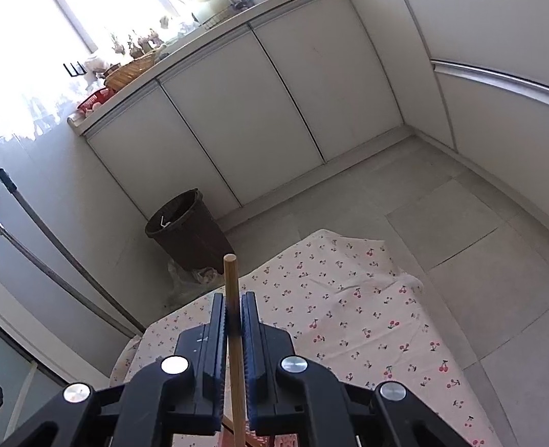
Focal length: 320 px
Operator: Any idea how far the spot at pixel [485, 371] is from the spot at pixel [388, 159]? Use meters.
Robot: Straight line: 0.95 m.
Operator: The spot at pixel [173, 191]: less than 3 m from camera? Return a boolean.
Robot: True
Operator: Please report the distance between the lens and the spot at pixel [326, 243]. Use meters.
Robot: Roughly 0.62 m.
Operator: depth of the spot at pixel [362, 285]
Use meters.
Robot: 0.50 m or so.
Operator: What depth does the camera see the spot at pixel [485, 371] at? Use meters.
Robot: Looks like 0.48 m.
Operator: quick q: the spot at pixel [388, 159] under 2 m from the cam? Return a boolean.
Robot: True
